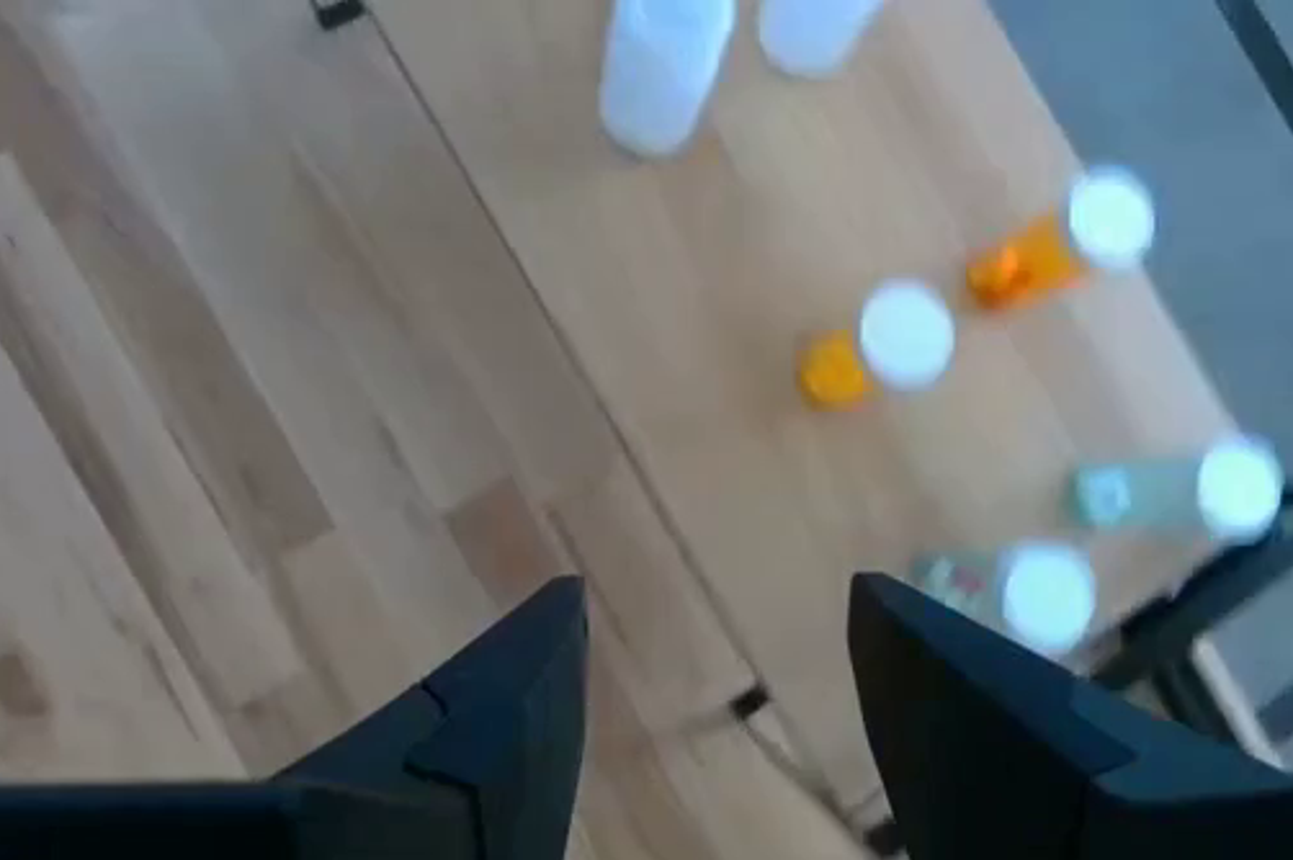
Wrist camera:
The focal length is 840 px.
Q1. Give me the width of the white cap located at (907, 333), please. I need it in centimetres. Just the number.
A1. 2.5

